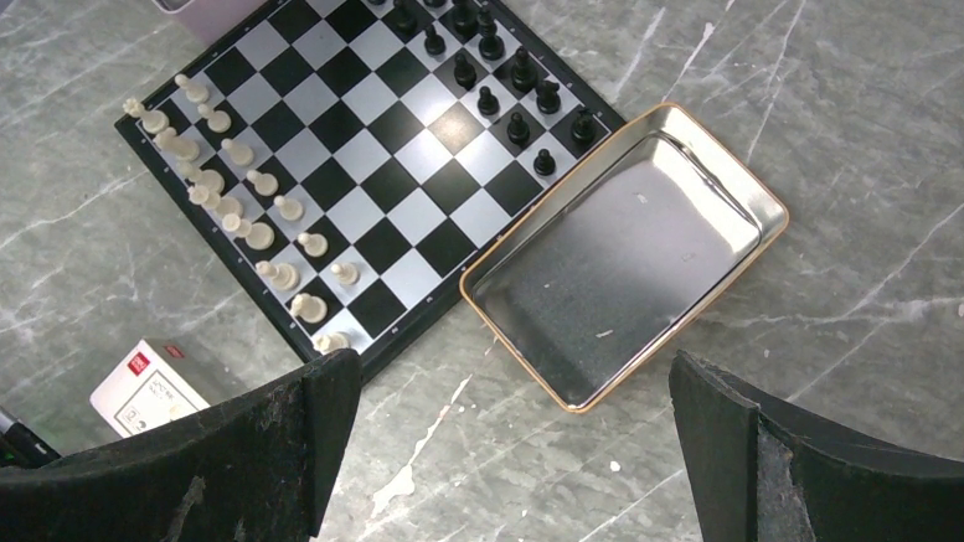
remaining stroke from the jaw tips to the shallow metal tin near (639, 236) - 20 cm.
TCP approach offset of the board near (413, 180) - 23 cm.
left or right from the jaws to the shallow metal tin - Right.
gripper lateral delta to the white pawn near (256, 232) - Left 19 cm.
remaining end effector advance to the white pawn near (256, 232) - 20 cm.
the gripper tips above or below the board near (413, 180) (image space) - Below.
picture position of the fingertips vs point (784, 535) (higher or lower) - Higher.
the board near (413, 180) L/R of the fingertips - Left.
